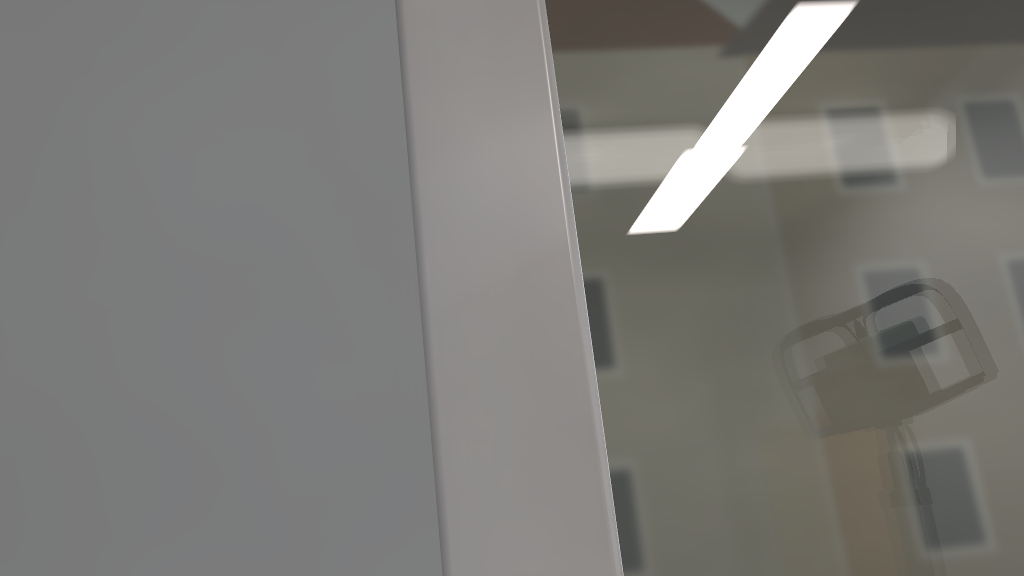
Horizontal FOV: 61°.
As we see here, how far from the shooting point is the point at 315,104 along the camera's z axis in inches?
6.57

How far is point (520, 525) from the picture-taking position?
9.10 inches

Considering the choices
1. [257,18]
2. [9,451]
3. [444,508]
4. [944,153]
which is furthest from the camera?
[944,153]

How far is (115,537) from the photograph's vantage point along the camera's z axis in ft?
0.464

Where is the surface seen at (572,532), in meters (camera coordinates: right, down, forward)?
(0.016, 0.066, 0.232)

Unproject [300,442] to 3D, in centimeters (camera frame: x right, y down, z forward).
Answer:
(-3.6, 2.7, 14.9)

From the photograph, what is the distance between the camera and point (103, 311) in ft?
0.497

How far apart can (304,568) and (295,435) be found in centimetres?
2.2

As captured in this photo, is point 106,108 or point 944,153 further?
point 944,153

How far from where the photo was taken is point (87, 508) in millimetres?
142

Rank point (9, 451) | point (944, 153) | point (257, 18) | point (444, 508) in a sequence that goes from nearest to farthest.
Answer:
1. point (9, 451)
2. point (257, 18)
3. point (444, 508)
4. point (944, 153)

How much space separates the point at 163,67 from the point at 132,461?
74mm

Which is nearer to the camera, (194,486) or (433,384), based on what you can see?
(194,486)

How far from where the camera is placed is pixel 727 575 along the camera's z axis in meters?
1.874

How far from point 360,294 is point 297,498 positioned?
0.037 m

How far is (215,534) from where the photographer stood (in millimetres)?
143

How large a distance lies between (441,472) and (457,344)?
0.117ft

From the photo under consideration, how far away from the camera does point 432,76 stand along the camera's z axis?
10.48 inches

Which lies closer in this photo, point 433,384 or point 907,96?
point 433,384

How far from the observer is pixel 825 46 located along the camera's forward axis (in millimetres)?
2285

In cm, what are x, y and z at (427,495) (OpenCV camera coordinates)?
(-1.5, 3.6, 14.9)

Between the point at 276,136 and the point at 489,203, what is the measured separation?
0.328 feet
